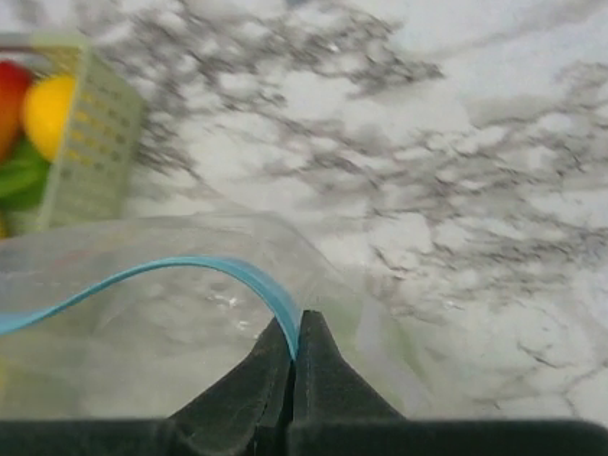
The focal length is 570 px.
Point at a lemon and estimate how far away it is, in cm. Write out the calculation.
Pixel: (46, 107)
Edges: (36, 147), (54, 77)
Apparent size = √((54 − 36)² + (147 − 77)²) = 72 px
Physical size ≈ 5.7 cm
Distance from the camera = focal length × physical size ÷ apparent size = 570 × 5.7 ÷ 72 = 45.1 cm
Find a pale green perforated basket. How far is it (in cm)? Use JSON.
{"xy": [87, 182], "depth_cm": 42.2}
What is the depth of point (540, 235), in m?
0.36
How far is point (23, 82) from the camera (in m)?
0.45
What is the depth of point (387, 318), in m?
0.38
